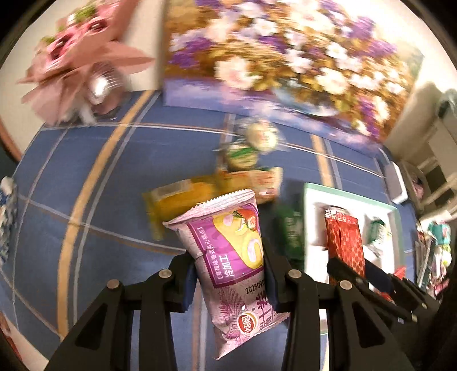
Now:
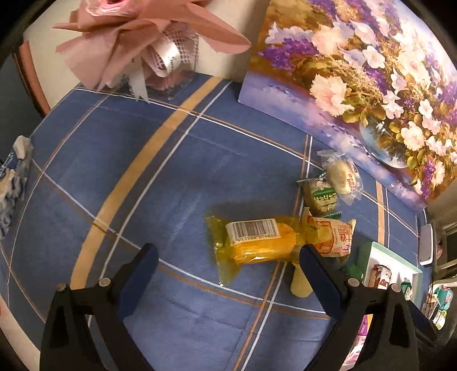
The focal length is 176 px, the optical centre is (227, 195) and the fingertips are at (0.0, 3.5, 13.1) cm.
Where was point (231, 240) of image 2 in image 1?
[155, 201]
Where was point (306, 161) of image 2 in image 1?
[227, 134]
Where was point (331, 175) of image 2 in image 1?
[247, 137]
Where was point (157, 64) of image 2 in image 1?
[93, 96]
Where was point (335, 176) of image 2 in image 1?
[250, 136]
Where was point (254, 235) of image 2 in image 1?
[170, 193]
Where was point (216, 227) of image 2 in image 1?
[147, 197]
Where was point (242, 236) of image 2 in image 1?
[161, 196]
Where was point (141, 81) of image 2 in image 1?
[87, 111]
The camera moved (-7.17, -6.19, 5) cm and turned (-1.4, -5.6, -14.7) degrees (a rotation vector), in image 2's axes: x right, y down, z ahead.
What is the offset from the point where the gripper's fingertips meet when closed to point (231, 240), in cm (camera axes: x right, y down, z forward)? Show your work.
In image 1: (155, 201)
Lens distortion: small
With the camera's turn undone = (155, 201) rotated by (1.4, 5.6, 14.7) degrees = (175, 181)
Disparity in y = 181 - 240 = -59 px
Pixels from centre = 181 - 195 = -14 px
Depth = (focal length * move down - pixels from centre * move ahead) / disparity = (176 * (-6.19) - (-14) * 5) / (-59) = (-1089.44 - (-70)) / (-59) = -1019.44 / (-59) = 17.3 cm
Right of the camera = (x - centre x) * depth / focal length = (231 - 227) * 17.3 / 176 = 0.4 cm
Down from the camera = (y - centre y) * depth / focal length = (240 - 195) * 17.3 / 176 = 4.4 cm
From the fingertips = (right, down, depth) - fingertips = (0.4, 4.4, 17.3) - (0.0, 3.5, 13.1) = (0.4, 0.9, 4.2) cm
Between the fingers? no
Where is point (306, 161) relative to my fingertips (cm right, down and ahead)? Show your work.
In image 1: (227, 134)
Lens distortion: too large to triangulate
Depth by eye ~ 27.4 cm
Right of the camera ~ 13.4 cm
Down from the camera ~ -5.9 cm
From the fingertips = (right, down, depth) - fingertips = (13.4, -5.9, 27.4) - (0.0, 3.5, 13.1) = (13.4, -9.4, 14.3) cm
Between the fingers? no
